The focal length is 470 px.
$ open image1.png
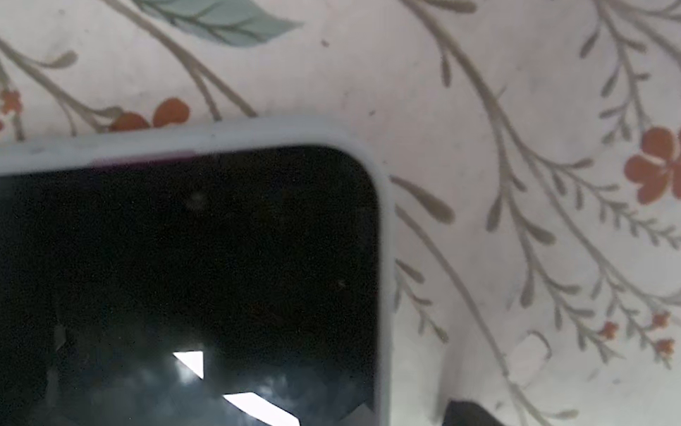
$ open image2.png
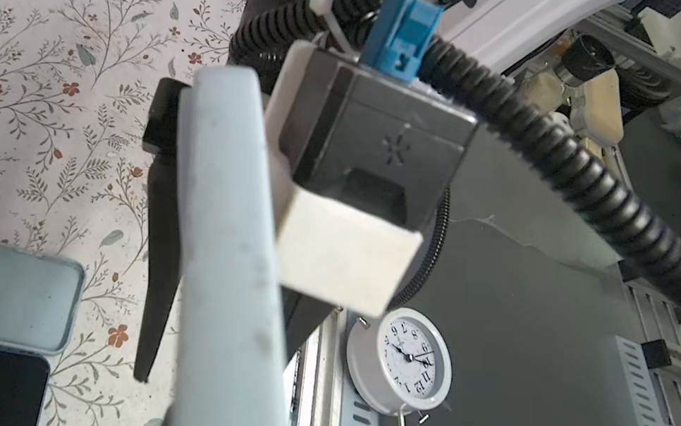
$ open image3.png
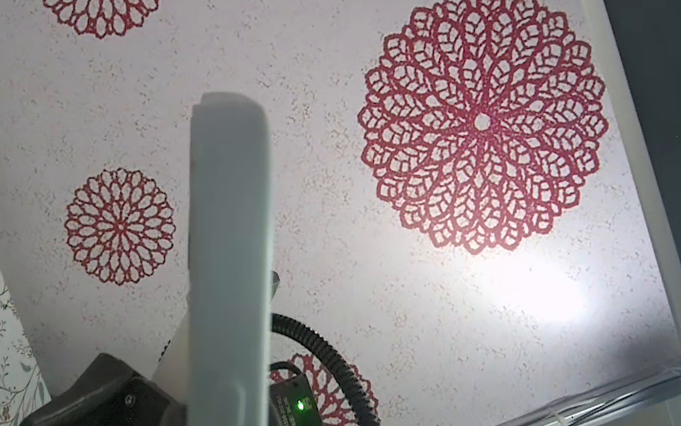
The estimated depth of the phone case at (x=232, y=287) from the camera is 0.053 m.
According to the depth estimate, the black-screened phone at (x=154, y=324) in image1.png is 0.078 m from the camera.
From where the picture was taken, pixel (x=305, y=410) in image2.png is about 0.445 m away.
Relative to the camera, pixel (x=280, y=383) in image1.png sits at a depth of 0.090 m.
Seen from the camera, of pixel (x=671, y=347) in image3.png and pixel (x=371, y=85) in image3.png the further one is pixel (x=671, y=347) in image3.png.
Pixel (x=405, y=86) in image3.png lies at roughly 0.757 m from the camera.
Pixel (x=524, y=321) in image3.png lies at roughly 0.869 m from the camera.
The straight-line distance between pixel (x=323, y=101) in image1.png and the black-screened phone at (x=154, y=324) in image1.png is 0.046 m.
